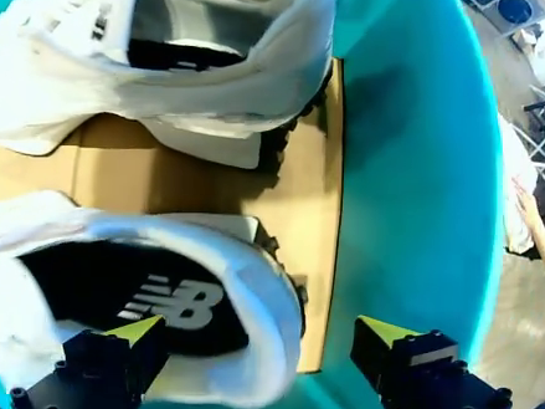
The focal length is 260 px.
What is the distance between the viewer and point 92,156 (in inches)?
6.42

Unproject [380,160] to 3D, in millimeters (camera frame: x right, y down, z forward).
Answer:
(69, -28, 156)

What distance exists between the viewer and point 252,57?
90 mm

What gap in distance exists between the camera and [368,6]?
138 mm

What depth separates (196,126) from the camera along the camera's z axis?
13.0 centimetres

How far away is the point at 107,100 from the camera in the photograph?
98 mm

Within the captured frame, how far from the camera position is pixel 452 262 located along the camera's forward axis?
0.302 feet

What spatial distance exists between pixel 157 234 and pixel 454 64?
153 millimetres

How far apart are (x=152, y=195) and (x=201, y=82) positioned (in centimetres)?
10.4

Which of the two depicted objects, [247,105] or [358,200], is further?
[358,200]

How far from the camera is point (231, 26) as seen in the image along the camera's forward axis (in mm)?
128

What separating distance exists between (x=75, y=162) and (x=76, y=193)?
0.025m

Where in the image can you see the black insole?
(117, 291)

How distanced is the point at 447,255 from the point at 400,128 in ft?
0.255

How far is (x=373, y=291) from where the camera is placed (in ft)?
0.486

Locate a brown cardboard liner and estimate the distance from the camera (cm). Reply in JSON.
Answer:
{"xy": [154, 172], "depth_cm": 17.4}

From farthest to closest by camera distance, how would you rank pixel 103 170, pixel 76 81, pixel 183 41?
pixel 103 170, pixel 183 41, pixel 76 81

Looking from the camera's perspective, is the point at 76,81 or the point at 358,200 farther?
the point at 358,200

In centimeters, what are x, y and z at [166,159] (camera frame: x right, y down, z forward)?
(-7.5, -3.3, 17.6)
